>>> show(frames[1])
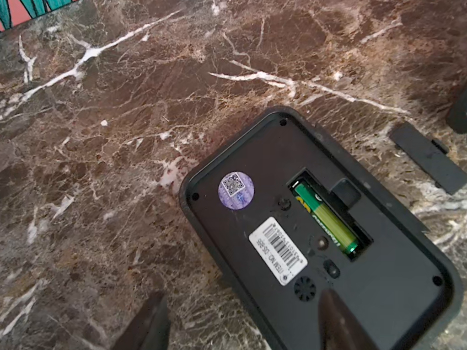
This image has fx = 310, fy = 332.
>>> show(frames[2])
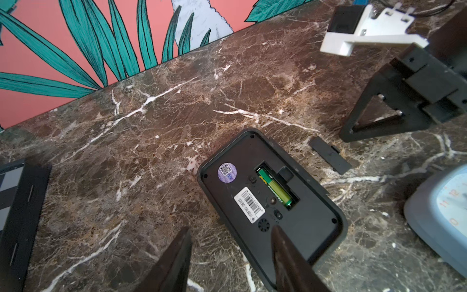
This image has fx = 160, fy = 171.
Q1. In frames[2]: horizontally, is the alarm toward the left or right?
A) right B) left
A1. A

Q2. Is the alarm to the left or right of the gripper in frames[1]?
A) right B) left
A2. A

